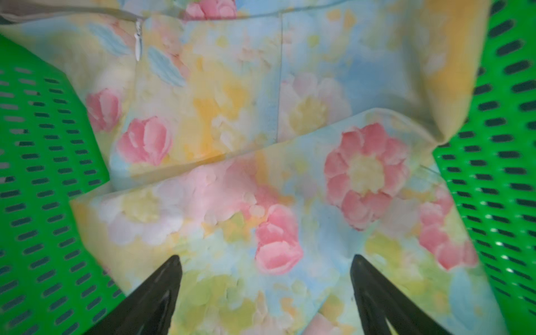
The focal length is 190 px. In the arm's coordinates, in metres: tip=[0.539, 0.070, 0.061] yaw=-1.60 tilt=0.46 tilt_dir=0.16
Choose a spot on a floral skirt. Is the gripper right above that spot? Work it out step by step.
Floral skirt: pixel (231, 131)
Spot straight below the gripper: (270, 246)
Offset right in the picture: about -0.029 m
Offset up in the picture: about 0.072 m
Picture right, in the arm's axes = (cos(yaw), sin(yaw)) = (cos(-1.60), sin(-1.60)) = (-0.029, -1.000)
Picture up, in the arm's axes = (-sin(yaw), cos(yaw)) = (1.000, -0.029)
Move = offset right * picture right + offset up * picture up = -0.029 * (-0.029, -1.000) + 0.072 * (1.000, -0.029) = (0.073, 0.027) m
Goal = tip + move = (0.539, 0.070) + (0.073, 0.027) = (0.612, 0.097) m
Length of the move = sqrt(0.073^2 + 0.027^2) = 0.078 m
Lined up (within 0.02 m)? 0.078 >= 0.02, so no
